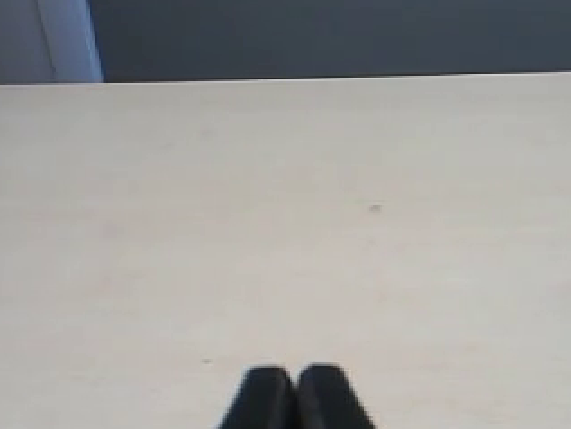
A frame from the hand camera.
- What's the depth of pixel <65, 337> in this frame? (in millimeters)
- Pixel <65, 337> sits about 447 millimeters away.
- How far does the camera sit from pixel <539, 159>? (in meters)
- 0.565 meters or so.
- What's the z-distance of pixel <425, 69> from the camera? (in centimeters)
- 102.4 centimeters.
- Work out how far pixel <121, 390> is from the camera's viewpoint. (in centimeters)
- It's roughly 41.2 centimeters from the lens.
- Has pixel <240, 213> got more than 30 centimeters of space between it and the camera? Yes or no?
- yes
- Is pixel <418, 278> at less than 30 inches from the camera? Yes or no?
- yes
